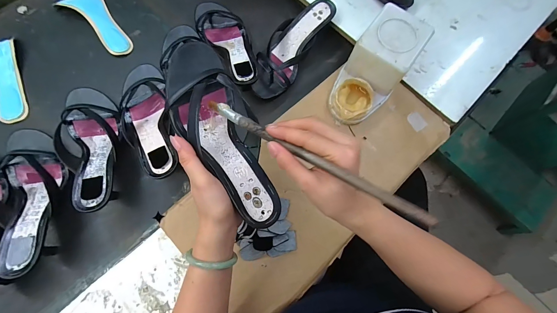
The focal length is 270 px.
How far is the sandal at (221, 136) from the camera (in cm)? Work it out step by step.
Opposite edges: (173, 52), (274, 222)
True span across the line of sight ≈ 25.3 cm
Apparent span = √((274 - 173)² + (222 - 52)²) = 198 px
Depth = focal length · true span / apparent span = 270 · 25.3 / 198 = 34.5 cm
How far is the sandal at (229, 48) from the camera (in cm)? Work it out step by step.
Opposite edges: (198, 4), (256, 80)
True span across the line of sight ≈ 19.5 cm
Apparent span = √((256 - 198)² + (80 - 4)²) = 96 px
Depth = focal length · true span / apparent span = 270 · 19.5 / 96 = 54.8 cm
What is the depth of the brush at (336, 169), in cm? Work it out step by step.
Opposite edges: (208, 103), (436, 224)
True span across the line of sight ≈ 26.0 cm
Apparent span = √((436 - 208)² + (224 - 103)²) = 258 px
Depth = focal length · true span / apparent span = 270 · 26.0 / 258 = 27.2 cm
